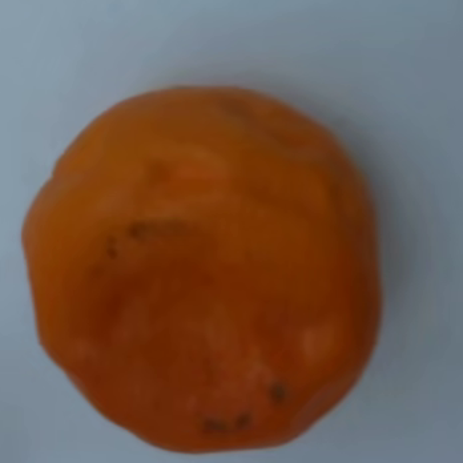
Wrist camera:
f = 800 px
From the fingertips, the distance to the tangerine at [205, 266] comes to 26 mm.
